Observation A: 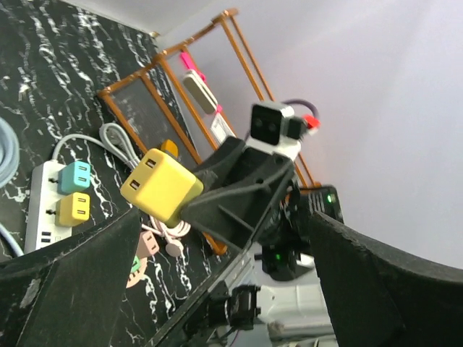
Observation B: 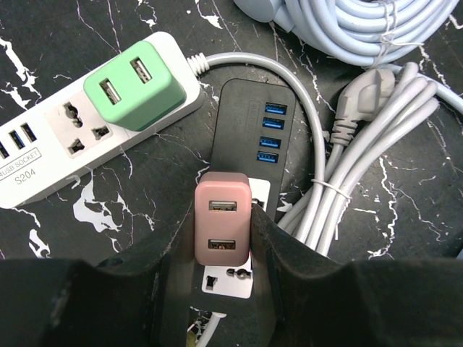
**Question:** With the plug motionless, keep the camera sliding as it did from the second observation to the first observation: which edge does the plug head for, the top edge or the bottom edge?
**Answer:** The bottom edge.

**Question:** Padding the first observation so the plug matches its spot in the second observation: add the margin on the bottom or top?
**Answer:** Bottom.

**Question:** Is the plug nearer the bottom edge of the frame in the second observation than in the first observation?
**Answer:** No.

